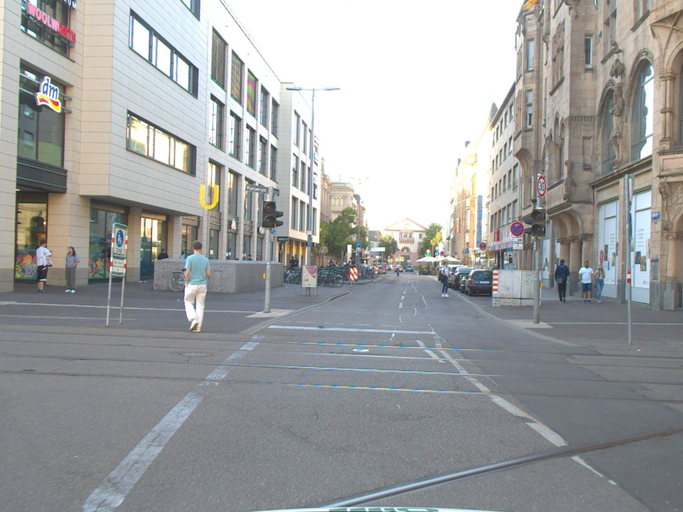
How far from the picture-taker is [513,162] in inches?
2412

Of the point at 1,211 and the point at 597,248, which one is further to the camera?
the point at 597,248

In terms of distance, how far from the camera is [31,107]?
87.8 feet

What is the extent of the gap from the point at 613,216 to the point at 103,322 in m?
22.6

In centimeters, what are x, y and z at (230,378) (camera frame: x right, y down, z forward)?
(-152, 160, 948)

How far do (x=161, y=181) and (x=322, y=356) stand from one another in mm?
24856

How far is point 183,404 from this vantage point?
764 cm

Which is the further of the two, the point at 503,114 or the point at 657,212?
the point at 503,114

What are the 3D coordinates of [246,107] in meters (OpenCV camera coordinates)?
(-7.88, -11.75, 57.14)

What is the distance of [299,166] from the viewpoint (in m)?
77.1

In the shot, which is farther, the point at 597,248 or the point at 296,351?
the point at 597,248

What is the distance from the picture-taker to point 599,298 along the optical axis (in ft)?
94.8

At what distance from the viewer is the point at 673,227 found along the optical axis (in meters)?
22.8

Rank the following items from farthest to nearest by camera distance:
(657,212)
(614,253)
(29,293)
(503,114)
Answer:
1. (503,114)
2. (614,253)
3. (29,293)
4. (657,212)

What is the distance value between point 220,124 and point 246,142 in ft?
19.1

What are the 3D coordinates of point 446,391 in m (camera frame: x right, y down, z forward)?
(1.37, 1.68, 8.99)

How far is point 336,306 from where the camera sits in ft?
84.2

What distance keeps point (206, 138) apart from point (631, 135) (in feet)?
92.7

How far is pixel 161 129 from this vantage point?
34781 mm

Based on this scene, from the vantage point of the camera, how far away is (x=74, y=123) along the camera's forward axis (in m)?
28.8

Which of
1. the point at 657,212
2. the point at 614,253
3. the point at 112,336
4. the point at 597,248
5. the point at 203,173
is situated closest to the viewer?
the point at 112,336

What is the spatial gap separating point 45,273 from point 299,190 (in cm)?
5259

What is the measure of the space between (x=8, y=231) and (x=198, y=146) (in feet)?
57.2
